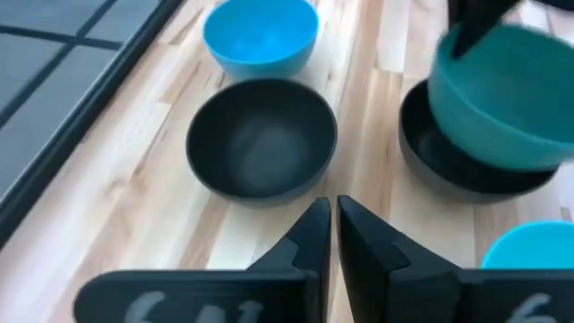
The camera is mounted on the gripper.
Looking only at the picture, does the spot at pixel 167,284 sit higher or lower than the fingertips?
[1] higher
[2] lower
[2] lower
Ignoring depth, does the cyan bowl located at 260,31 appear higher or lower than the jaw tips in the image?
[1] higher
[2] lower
[1] higher
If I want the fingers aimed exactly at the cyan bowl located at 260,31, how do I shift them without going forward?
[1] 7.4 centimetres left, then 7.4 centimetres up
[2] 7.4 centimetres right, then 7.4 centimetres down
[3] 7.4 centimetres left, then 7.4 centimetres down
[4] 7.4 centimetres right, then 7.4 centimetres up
[1] 7.4 centimetres left, then 7.4 centimetres up
